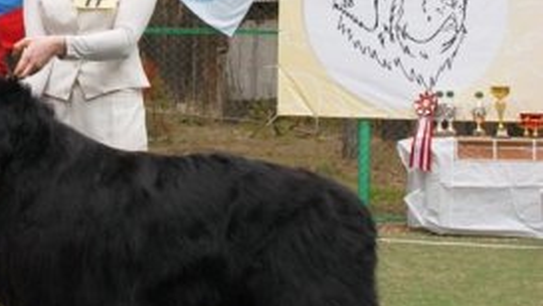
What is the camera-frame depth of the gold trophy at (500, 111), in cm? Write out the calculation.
Edge pixels: (500, 85), (500, 137)
Actual size across the line of sight ≈ 34.8 cm
Size in pixels = 137 − 85 = 52 px
Focal length ≈ 1400 px
Distance = focal length × actual size / size in pixels = 1400 × 34.8 / 52 = 936.9 cm
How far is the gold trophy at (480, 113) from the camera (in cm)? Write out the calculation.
Edge pixels: (479, 90), (479, 136)
Actual size across the line of sight ≈ 31.1 cm
Size in pixels = 136 − 90 = 46 px
Distance = focal length × actual size / size in pixels = 1400 × 31.1 / 46 = 946.5 cm
